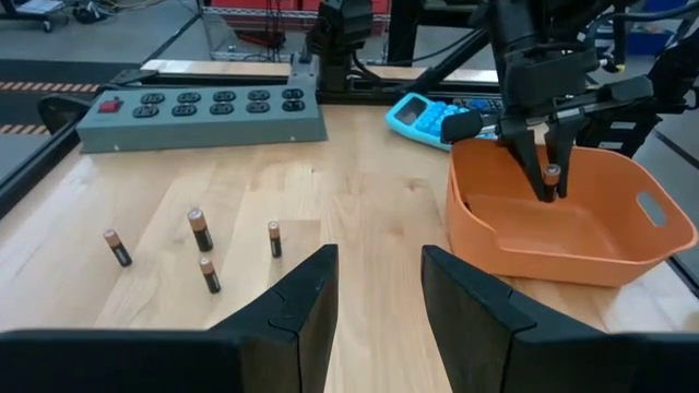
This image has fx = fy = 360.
Q: gripper to the dark battery @ (198, 222): go left or go right?
A: Easy: left.
Q: What's the approach-axis offset to the dark battery @ (198, 222) from the fingertips?
A: Close to 21.2 centimetres.
